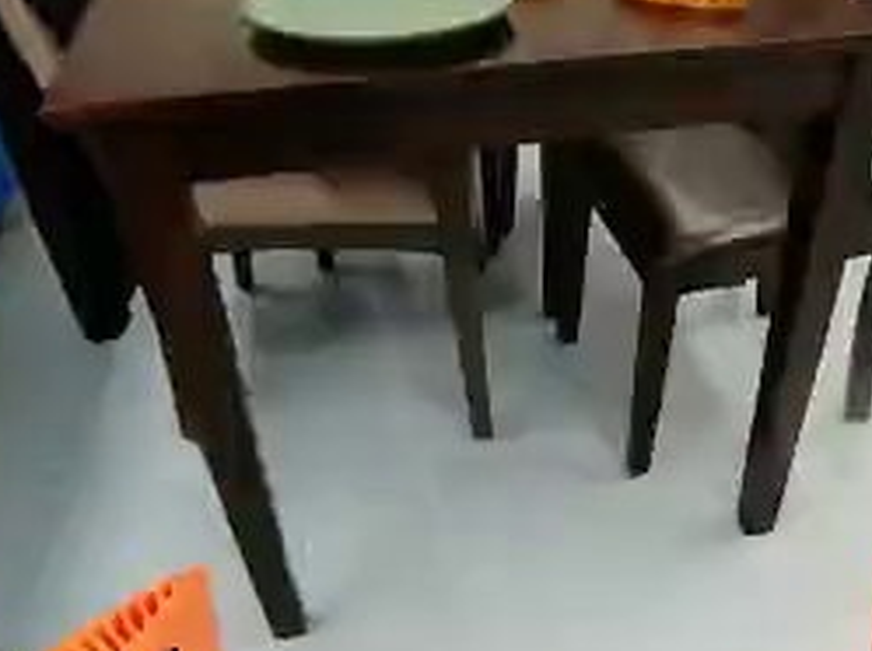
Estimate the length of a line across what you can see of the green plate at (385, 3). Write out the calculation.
Real size ~ 24.2 cm
Edges: (243, 3), (509, 3)
Apparent size = 509 - 243 = 266 px
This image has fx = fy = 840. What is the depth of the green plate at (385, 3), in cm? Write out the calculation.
Distance = focal length * real size / apparent size = 840 * 24.2 / 266 = 76.4 cm
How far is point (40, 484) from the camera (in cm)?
125.4
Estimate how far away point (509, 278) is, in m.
1.72
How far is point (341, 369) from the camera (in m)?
1.48
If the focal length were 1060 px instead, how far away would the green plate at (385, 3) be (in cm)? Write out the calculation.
Distance = focal length * real size / apparent size = 1060 * 24.2 / 266 = 96.4 cm
